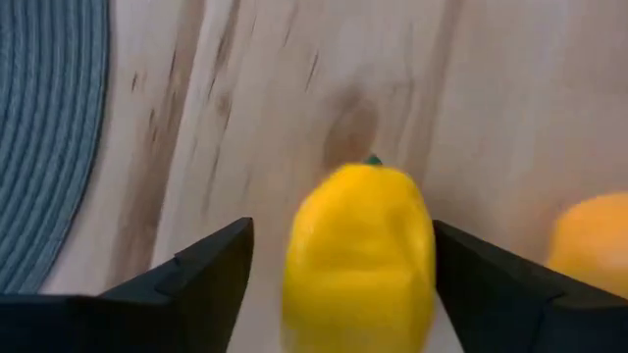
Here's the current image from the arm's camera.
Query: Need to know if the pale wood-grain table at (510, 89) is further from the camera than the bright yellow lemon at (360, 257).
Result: yes
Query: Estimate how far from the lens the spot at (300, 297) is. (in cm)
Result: 9 centimetres
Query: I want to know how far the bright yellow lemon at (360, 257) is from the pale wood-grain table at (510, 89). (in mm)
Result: 88 millimetres
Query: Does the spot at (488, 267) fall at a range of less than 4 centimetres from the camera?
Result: no
